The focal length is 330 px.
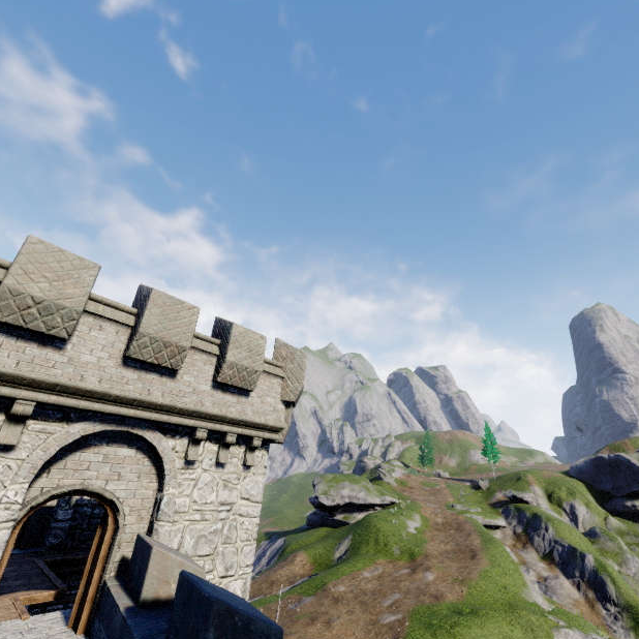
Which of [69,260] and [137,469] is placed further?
[137,469]

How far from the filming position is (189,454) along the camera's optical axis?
907 cm

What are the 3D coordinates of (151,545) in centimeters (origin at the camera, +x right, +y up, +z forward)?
(-340, -458, 667)

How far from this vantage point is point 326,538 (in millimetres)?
45602

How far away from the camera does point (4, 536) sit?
6.14 metres

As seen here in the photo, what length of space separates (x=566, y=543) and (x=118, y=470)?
51.4 m

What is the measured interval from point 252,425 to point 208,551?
345 centimetres

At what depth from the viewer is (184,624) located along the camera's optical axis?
470 centimetres

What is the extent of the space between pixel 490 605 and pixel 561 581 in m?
14.2

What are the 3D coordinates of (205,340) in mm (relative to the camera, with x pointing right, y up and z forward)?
(-3417, -661, 9871)

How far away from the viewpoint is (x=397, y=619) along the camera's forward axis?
2544cm

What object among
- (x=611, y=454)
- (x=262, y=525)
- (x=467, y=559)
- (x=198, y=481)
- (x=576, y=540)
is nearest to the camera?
(x=198, y=481)

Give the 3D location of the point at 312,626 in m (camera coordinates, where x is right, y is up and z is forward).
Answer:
(-0.54, -23.74, 25.48)

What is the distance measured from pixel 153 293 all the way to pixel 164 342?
1.29 m

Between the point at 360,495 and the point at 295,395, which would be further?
the point at 360,495

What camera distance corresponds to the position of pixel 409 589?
2931 centimetres

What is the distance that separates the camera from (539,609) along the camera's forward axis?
2849 centimetres

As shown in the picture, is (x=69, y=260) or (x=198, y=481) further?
(x=198, y=481)

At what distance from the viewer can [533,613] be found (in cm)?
2498

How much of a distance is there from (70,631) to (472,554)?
3940cm

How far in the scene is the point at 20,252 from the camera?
21.5 ft

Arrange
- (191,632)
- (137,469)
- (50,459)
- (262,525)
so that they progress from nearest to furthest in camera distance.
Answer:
(191,632), (50,459), (137,469), (262,525)

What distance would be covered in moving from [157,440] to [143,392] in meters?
1.42
